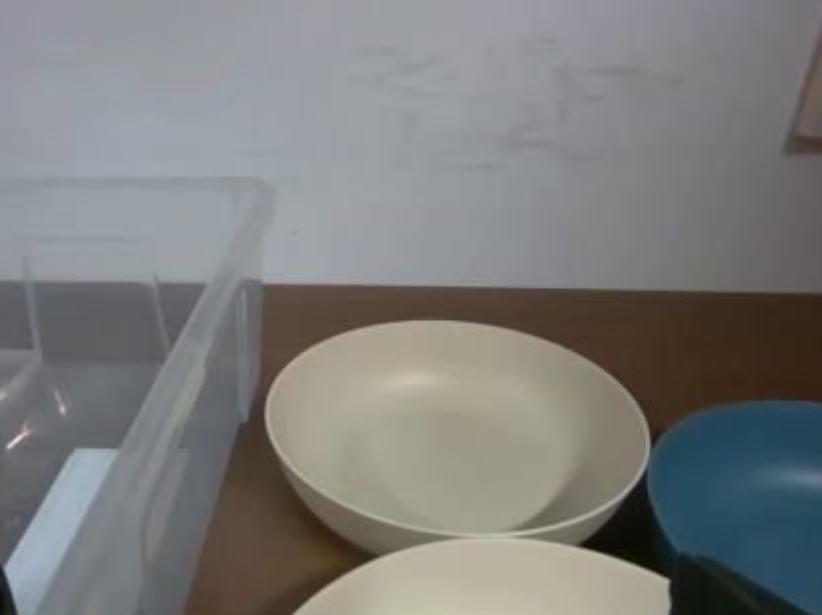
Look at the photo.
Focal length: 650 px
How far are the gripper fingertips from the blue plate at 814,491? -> 361 millimeters
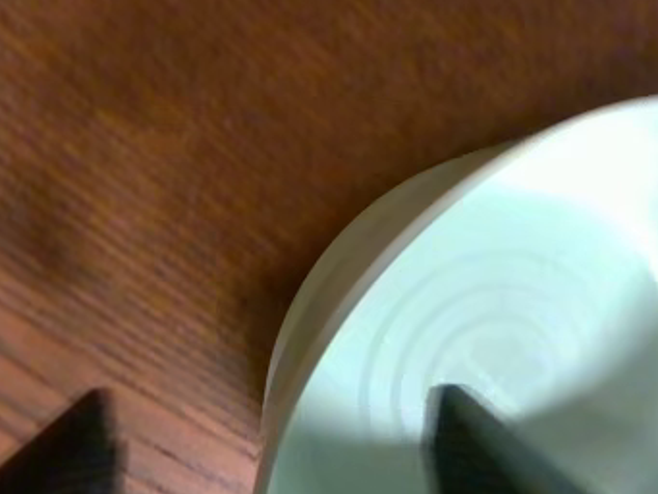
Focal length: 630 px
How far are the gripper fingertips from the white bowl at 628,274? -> 90 millimeters
